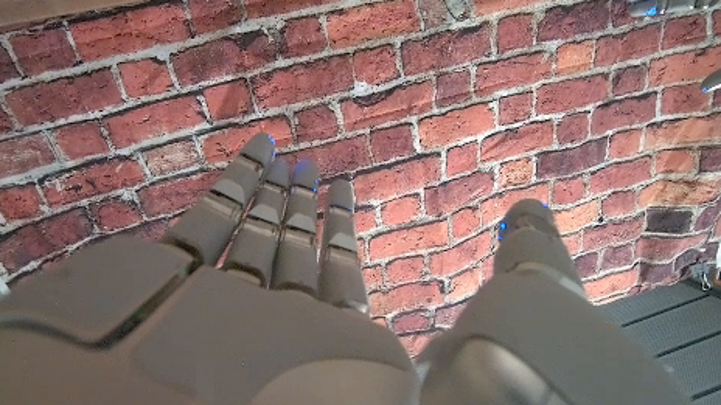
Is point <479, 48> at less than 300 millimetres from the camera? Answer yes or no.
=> No
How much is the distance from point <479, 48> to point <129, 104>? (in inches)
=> 26.4 inches or so.
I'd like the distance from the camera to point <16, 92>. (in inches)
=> The depth is 20.8 inches.
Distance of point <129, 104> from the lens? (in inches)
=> The camera is 23.2 inches from point <129, 104>.
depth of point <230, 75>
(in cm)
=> Estimated at 61.3 centimetres.
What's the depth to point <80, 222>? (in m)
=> Looks like 0.622 metres.
